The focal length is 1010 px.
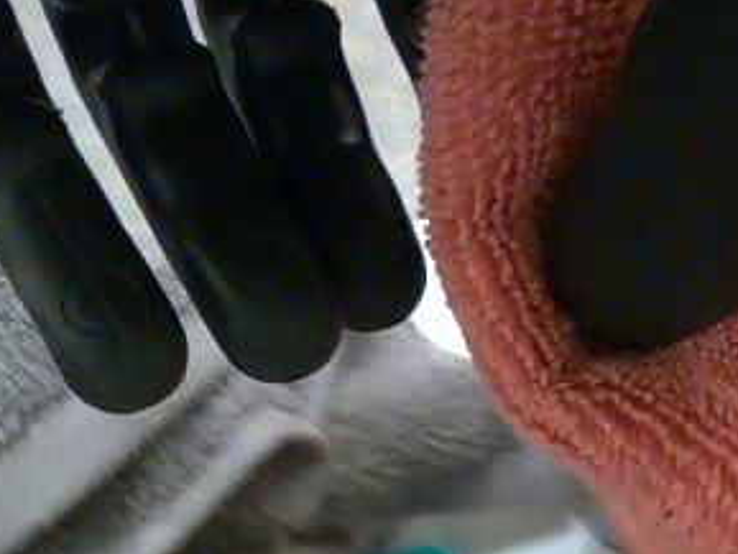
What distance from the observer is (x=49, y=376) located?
0.188 metres

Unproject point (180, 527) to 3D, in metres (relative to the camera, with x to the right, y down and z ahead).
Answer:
(-0.038, 0.050, 0.196)

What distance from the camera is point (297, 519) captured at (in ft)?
0.717

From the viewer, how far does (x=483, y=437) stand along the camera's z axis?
245 millimetres

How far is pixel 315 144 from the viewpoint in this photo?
0.455ft

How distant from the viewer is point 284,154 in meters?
0.139

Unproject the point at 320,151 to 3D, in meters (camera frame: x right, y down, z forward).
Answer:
(-0.006, -0.017, 0.139)

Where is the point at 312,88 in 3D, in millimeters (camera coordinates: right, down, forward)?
(-8, -25, 140)

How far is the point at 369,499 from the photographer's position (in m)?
0.234

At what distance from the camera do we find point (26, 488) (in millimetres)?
179

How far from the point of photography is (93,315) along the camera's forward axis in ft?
0.389

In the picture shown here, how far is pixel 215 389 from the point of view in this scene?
0.205 metres
